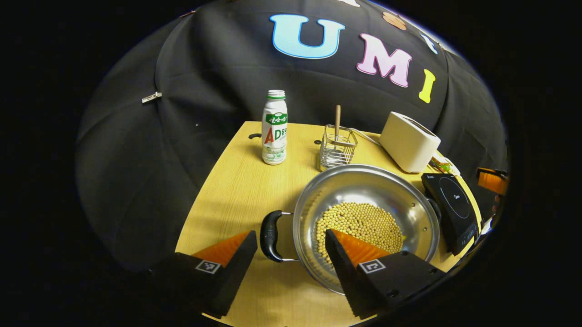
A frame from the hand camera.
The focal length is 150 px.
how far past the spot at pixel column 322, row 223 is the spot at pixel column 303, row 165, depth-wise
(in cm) The spot at pixel column 303, row 165 is 15.1 cm farther back.
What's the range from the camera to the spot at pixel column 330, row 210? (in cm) Somewhere near 25.7 cm.
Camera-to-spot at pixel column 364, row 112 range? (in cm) Approximately 68.5 cm.
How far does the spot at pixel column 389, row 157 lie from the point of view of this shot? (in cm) 47.9 cm from the camera.
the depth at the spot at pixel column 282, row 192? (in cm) About 30.1 cm from the camera.
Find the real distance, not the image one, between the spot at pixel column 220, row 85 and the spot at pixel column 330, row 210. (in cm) Estimated: 65.6 cm.
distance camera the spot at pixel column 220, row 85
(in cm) I'd estimate 47.7 cm.
